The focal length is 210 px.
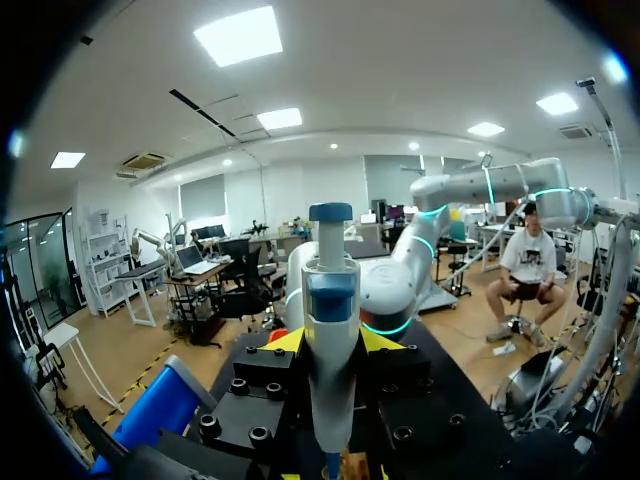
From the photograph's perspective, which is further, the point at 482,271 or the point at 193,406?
the point at 482,271

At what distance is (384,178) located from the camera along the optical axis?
521.4cm

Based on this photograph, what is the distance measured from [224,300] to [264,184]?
411.4cm

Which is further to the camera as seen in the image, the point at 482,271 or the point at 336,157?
the point at 336,157

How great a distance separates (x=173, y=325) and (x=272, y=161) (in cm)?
415.9

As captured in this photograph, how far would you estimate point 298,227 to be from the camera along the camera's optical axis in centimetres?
410.0

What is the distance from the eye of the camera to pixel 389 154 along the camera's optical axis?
16.514ft

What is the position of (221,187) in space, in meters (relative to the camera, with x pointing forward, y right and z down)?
(4.983, -2.905, -1.678)

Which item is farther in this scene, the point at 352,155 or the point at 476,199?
the point at 352,155

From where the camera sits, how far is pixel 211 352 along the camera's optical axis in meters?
1.67

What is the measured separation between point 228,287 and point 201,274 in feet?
4.78

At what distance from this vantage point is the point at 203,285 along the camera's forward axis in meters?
2.59

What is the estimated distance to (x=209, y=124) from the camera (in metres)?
2.24

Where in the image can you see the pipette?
(330, 380)

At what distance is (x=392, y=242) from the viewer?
15.167 ft

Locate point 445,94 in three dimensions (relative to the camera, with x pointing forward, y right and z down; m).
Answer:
(1.880, 1.484, -2.007)

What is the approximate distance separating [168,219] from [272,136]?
2.25 meters

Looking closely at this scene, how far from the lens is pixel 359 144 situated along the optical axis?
4.08m
